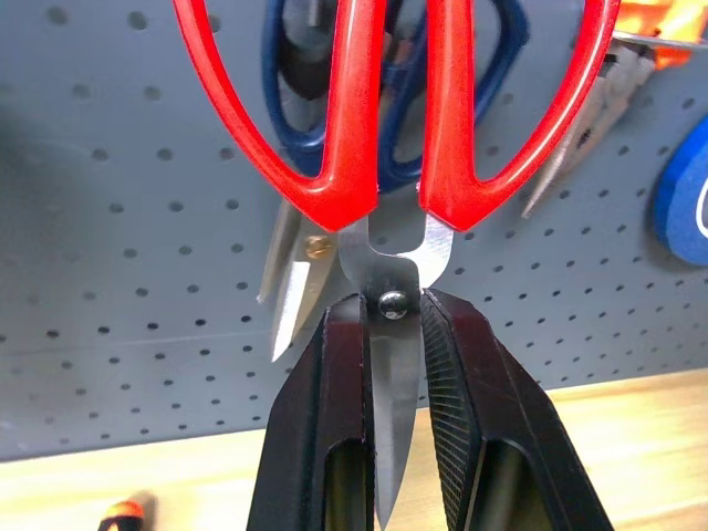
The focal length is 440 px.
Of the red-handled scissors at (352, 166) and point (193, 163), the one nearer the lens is the red-handled scissors at (352, 166).
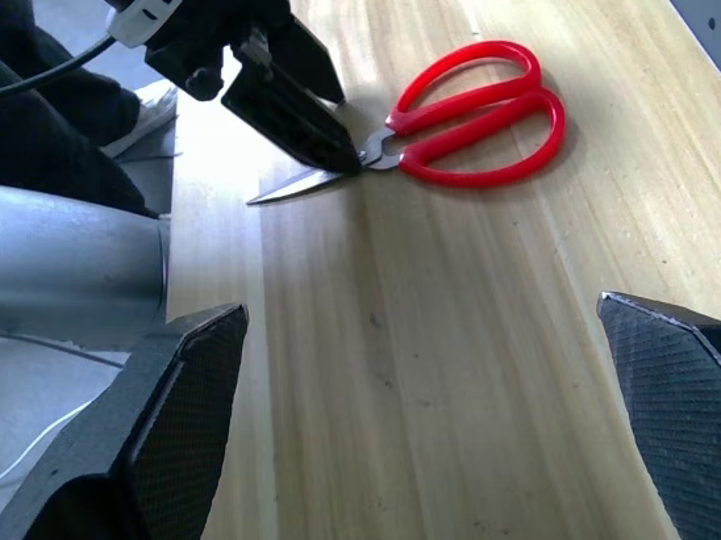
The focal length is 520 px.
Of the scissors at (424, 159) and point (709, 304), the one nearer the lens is point (709, 304).
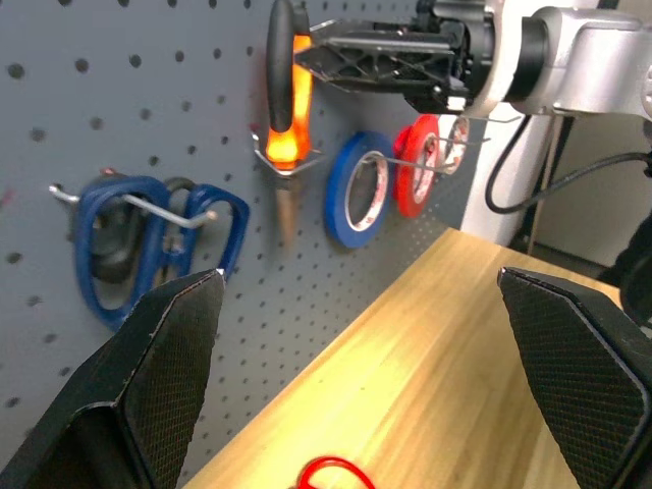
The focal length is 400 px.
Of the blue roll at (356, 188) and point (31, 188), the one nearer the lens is point (31, 188).
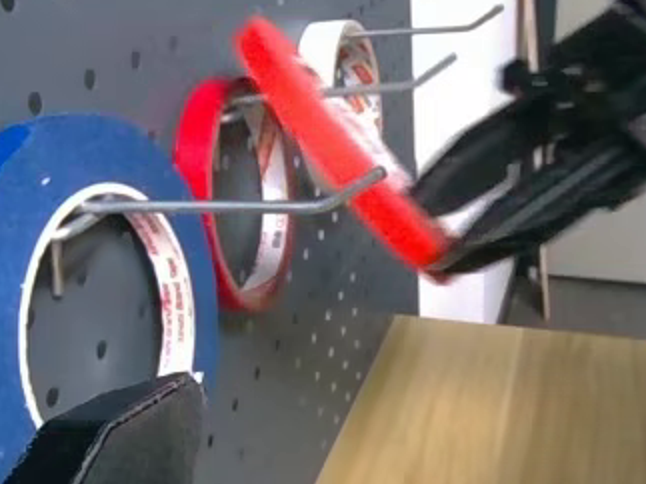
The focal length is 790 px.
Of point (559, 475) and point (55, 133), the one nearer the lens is point (55, 133).
